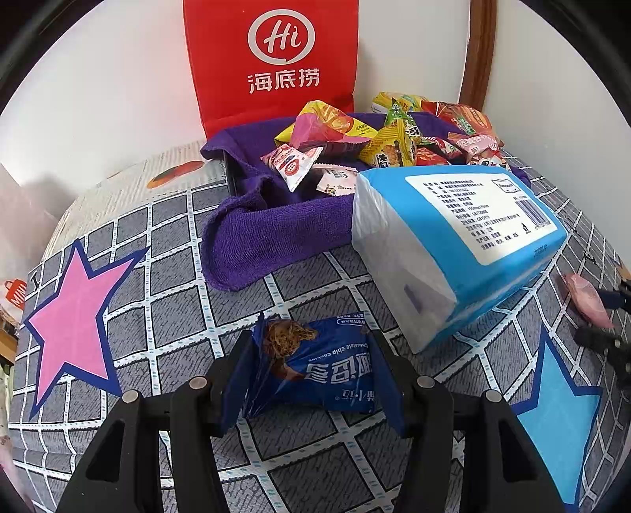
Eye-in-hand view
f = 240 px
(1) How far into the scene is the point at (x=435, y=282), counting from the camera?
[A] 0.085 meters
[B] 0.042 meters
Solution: A
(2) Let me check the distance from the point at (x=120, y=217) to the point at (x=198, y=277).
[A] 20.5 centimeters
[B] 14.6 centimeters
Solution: B
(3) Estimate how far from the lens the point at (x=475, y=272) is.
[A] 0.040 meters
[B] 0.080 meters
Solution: B
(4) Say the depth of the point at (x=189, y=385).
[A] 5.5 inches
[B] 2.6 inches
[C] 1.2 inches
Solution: B
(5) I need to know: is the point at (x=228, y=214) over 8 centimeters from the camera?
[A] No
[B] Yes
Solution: B
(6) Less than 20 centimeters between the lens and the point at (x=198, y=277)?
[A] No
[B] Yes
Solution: B
